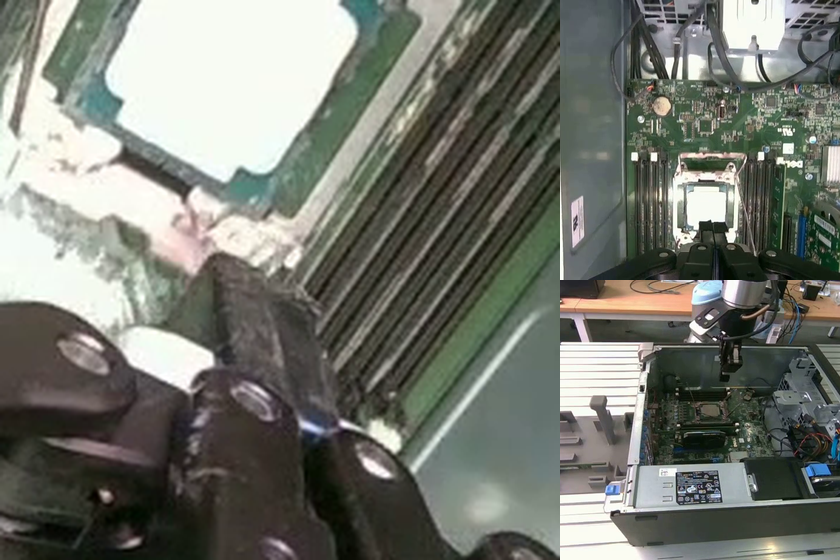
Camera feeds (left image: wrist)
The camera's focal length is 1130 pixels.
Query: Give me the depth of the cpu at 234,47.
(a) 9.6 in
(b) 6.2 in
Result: a
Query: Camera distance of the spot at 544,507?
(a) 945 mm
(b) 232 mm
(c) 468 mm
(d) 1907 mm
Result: b
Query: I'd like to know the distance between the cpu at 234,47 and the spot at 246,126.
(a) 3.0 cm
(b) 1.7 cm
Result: b
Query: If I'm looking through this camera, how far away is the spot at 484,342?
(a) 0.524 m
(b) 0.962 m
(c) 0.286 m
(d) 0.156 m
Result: c
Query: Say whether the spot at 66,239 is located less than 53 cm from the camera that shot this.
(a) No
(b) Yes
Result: b
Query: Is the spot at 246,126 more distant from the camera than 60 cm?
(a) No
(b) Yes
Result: a
